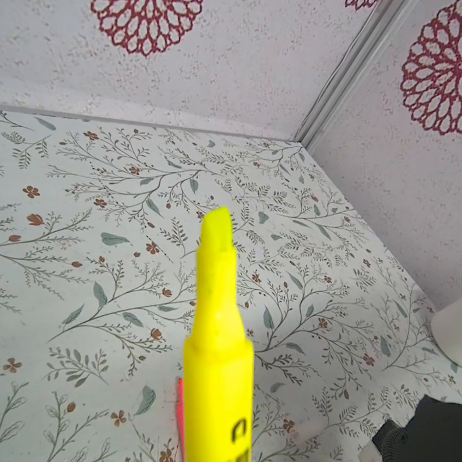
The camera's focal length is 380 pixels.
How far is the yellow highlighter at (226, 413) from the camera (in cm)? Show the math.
Real size: about 1.4 cm
Edge pixels: (184, 413), (252, 413)
Size in pixels = 252 - 184 = 68 px
Depth = focal length * real size / size in pixels = 380 * 1.4 / 68 = 7.8 cm
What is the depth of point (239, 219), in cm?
56.7
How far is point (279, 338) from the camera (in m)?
0.454
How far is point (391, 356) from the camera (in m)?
0.536
